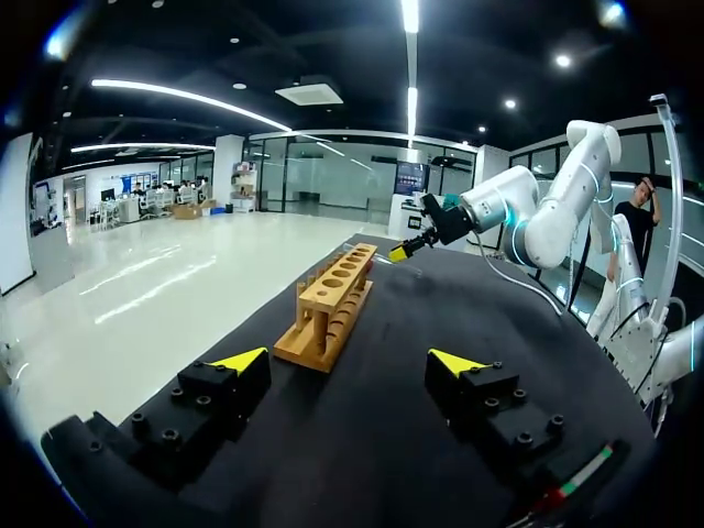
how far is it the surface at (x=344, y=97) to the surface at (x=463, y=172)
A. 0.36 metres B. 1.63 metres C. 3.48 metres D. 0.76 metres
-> C. 3.48 metres
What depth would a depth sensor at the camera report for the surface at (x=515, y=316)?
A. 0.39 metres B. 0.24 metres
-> A. 0.39 metres
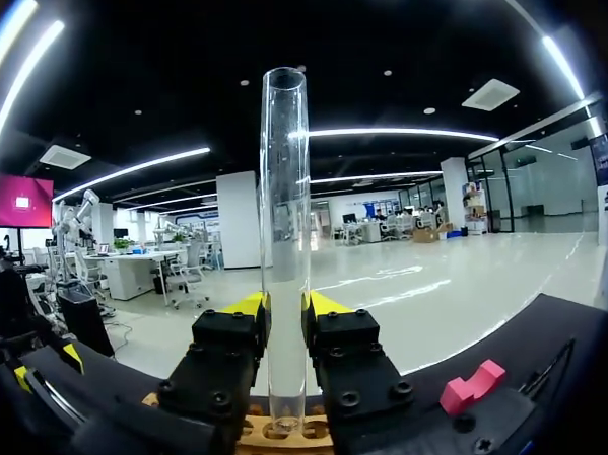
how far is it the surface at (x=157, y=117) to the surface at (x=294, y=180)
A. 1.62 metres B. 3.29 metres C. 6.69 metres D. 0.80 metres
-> B. 3.29 metres
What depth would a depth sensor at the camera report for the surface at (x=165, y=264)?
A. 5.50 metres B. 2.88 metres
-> B. 2.88 metres
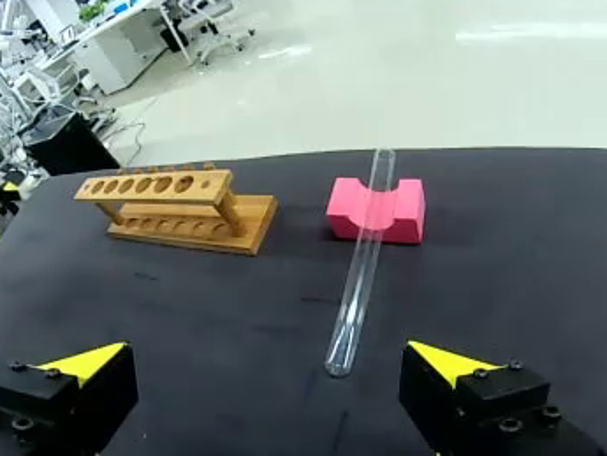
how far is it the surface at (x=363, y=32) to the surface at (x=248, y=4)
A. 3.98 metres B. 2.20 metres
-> B. 2.20 metres
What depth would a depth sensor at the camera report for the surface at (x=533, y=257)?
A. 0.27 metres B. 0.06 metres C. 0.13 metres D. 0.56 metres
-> A. 0.27 metres
